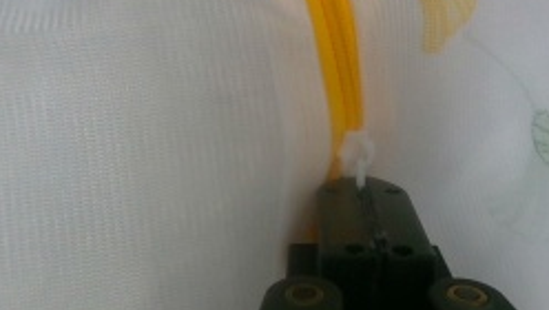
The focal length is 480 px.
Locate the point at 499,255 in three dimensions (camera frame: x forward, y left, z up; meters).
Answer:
(0.125, -0.061, -0.027)

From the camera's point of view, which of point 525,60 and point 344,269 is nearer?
point 344,269

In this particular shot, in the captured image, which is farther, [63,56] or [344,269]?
[63,56]

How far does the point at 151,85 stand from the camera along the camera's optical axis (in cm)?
9.6

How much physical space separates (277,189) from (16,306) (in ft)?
0.209

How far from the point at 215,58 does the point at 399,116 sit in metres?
0.051

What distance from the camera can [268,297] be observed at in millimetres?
69

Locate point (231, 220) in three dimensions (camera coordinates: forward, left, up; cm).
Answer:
(9.7, 0.8, -1.3)

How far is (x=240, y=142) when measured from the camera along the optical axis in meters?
0.097

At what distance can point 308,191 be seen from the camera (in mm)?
103

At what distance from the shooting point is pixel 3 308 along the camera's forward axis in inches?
4.19

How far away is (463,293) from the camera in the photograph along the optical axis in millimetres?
69

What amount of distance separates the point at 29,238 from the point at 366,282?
0.077m

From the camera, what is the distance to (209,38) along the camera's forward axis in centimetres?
9.7

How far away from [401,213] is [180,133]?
0.045 m

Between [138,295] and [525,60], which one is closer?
[138,295]

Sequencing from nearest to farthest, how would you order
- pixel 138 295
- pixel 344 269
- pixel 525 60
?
pixel 344 269
pixel 138 295
pixel 525 60

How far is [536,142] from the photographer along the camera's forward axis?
13.0cm

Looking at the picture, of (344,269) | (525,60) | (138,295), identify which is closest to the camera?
(344,269)

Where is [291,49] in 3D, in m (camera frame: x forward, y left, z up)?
(0.099, -0.004, 0.021)

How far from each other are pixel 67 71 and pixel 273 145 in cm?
5.1

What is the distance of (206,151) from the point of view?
0.096 meters

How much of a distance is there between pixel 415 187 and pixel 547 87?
51 millimetres
